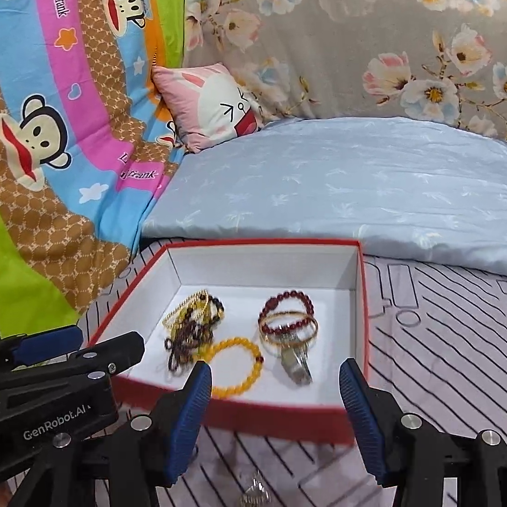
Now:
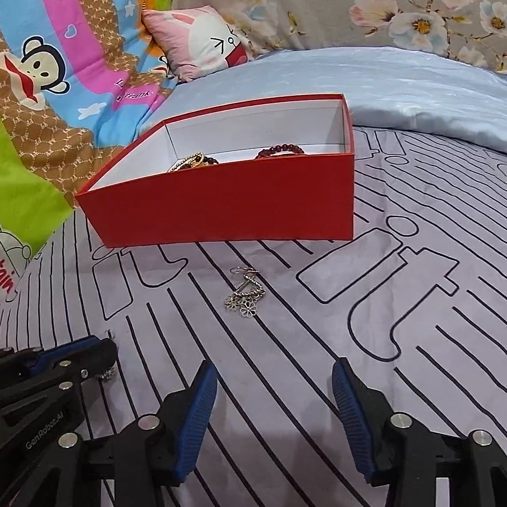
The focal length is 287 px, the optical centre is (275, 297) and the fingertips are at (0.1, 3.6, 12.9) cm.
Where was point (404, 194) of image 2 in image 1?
[411, 377]
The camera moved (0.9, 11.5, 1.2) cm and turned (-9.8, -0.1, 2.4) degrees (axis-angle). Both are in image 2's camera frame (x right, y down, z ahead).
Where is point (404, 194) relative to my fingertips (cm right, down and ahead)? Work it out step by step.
In image 1: (411, 377)
Lens distortion: too large to triangulate
Estimated depth ≈ 22.0 cm
Right of the camera ≈ 11.3 cm
Down from the camera ≈ -8.9 cm
Offset = (right, down, depth) - fingertips = (11.3, -8.9, 22.0) - (0.1, 3.6, 12.9) = (11.2, -12.5, 9.1) cm
Is that point where the fingertips would close? no
